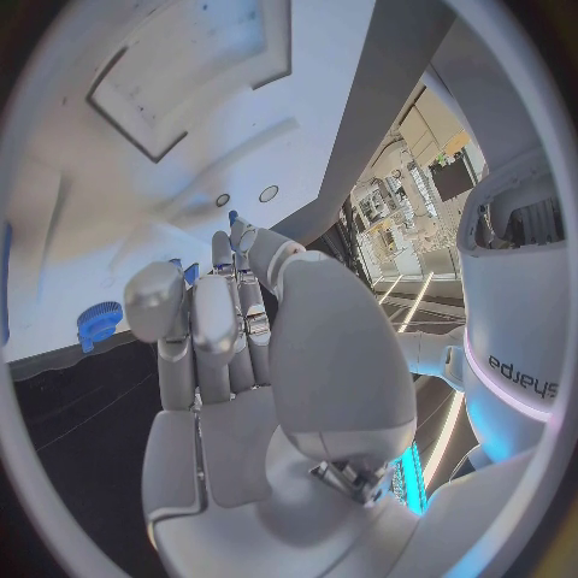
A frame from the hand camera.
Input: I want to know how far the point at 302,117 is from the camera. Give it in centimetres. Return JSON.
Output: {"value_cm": 9.4}
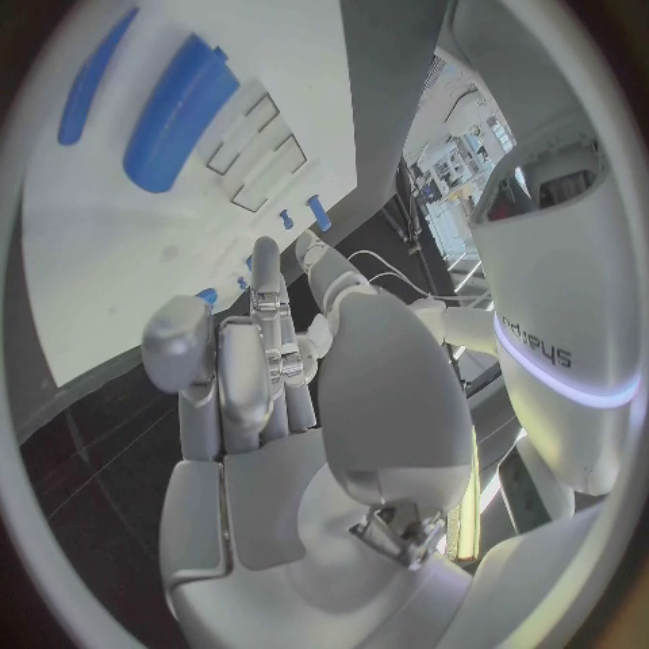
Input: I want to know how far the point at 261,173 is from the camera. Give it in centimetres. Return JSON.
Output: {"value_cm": 12.7}
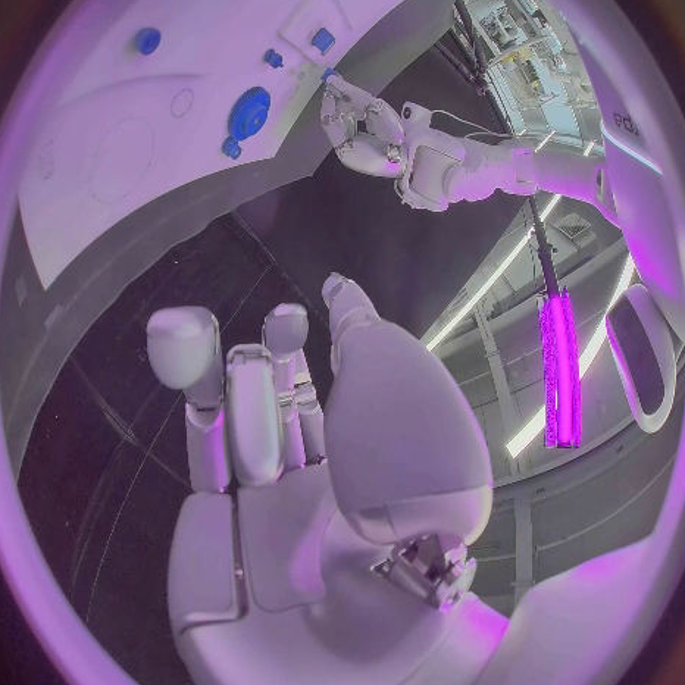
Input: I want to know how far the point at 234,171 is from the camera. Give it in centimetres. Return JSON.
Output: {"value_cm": 24.5}
